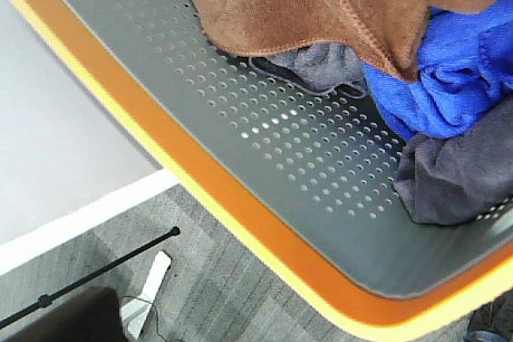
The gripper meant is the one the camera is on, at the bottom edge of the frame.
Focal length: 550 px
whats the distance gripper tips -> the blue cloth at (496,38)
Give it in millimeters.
213 millimeters
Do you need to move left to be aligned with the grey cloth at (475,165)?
no
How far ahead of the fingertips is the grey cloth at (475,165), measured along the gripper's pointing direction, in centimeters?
18.1 centimeters
